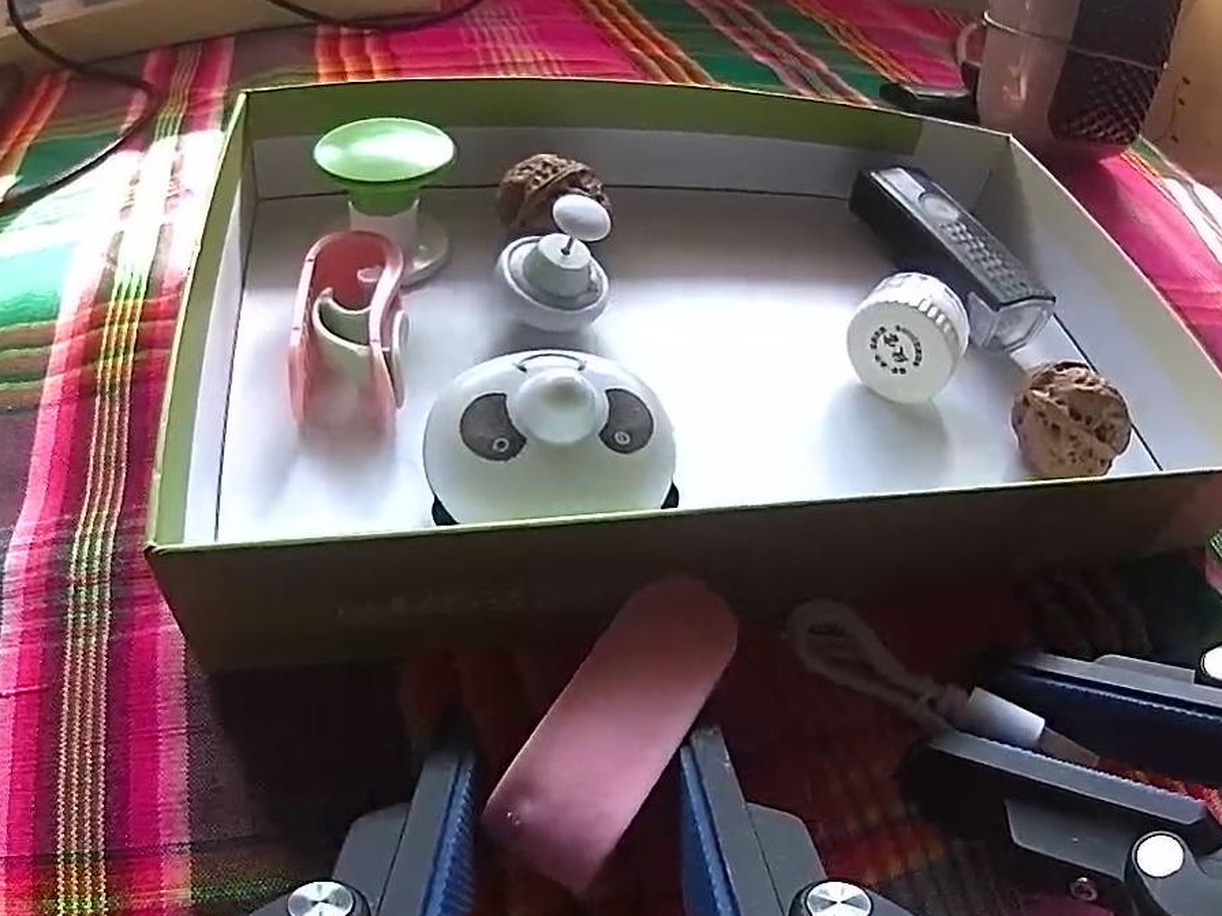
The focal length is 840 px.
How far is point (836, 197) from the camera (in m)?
0.245
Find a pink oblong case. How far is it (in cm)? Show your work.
Location: (616, 736)
Opposite edges: (562, 692), (670, 760)
Size in pixels = sqrt((670 - 562)^2 + (760 - 692)^2) = 128 px
Physical size: about 1.7 cm
Depth = focal length * physical size / size in pixels = 840 * 1.7 / 128 = 11.2 cm
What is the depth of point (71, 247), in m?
0.195
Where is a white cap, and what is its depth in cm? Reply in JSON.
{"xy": [905, 336], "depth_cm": 17.6}
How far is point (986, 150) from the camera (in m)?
0.237
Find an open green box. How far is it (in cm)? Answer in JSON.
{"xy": [438, 593], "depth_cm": 11.9}
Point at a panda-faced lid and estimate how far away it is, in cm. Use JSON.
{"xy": [550, 438], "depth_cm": 14.1}
